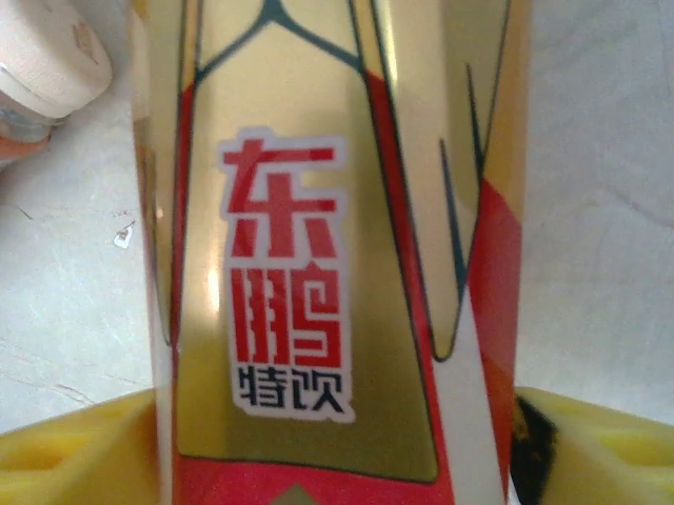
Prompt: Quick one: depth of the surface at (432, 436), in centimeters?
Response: 5.6 centimeters

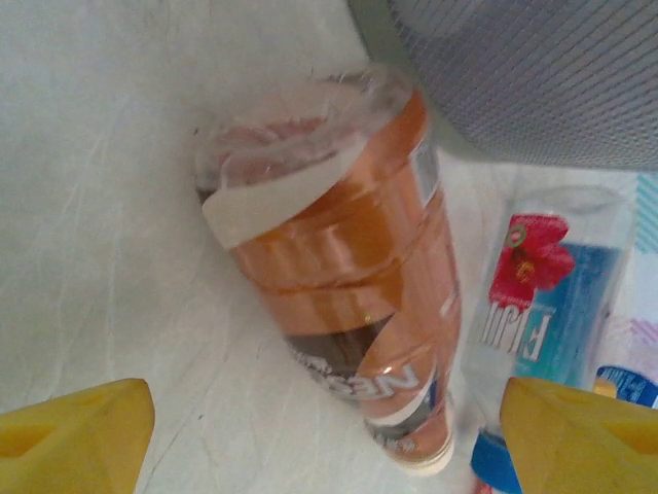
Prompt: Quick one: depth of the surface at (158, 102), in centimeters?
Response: 11.0 centimeters

